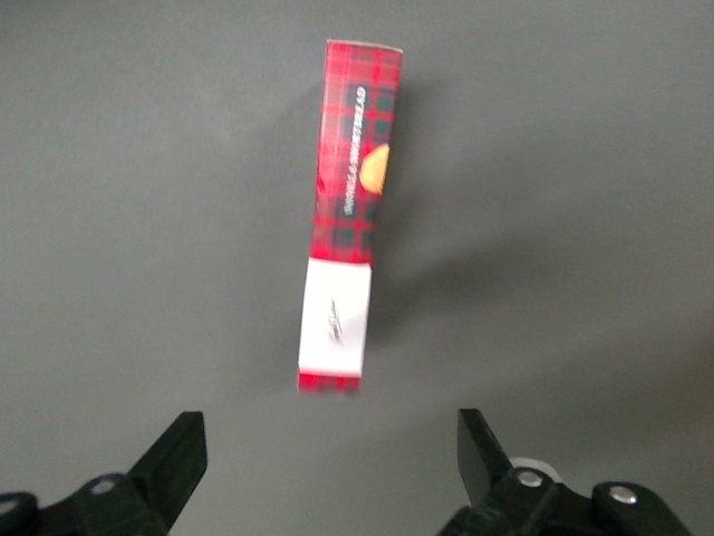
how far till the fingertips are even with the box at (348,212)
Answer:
About 10.1 centimetres.
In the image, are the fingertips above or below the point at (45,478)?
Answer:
Above.
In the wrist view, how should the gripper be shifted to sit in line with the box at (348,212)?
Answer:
0.6 centimetres right and 7.2 centimetres up.
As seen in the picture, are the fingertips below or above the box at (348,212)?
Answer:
Below.
